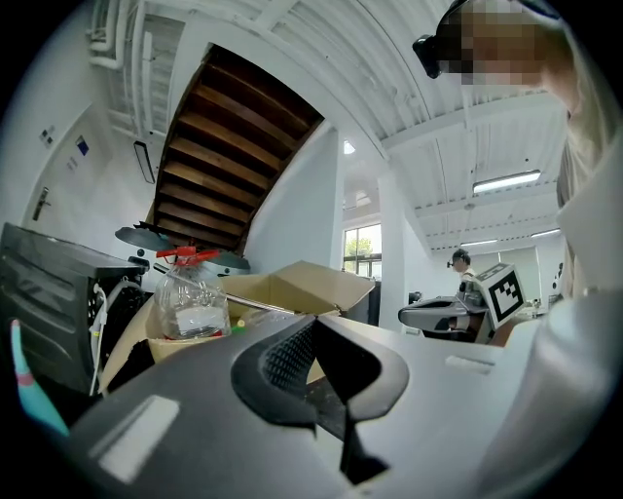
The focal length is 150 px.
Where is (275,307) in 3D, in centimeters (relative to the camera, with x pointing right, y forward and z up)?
(-15.4, 56.9, -24.8)

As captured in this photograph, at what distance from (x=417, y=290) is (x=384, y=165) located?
18.063 ft

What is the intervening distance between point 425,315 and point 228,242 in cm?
231.2

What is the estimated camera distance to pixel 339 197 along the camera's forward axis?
1008mm

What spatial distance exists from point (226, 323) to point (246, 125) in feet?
5.063

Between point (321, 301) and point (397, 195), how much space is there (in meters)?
1.520

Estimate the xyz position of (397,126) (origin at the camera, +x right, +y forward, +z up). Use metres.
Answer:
(0.922, 1.203, 1.327)

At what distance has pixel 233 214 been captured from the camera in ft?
5.535

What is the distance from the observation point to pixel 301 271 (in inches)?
33.33

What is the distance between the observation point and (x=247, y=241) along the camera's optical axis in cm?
217.3

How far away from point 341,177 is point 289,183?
746mm

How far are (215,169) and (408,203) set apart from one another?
9.566 ft

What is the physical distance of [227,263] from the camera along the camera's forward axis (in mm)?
1124

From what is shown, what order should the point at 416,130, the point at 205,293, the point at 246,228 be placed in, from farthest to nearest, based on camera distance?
the point at 246,228 > the point at 416,130 > the point at 205,293

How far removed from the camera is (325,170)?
1149 millimetres

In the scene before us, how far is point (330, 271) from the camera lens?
80.0 centimetres

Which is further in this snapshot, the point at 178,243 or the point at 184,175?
the point at 178,243

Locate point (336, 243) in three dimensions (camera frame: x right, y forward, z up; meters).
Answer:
(0.145, 0.920, 0.026)

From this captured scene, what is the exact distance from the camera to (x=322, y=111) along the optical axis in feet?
3.298

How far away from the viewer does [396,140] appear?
49.97 inches

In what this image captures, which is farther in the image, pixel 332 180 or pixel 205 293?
pixel 332 180

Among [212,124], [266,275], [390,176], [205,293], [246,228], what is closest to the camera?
[205,293]
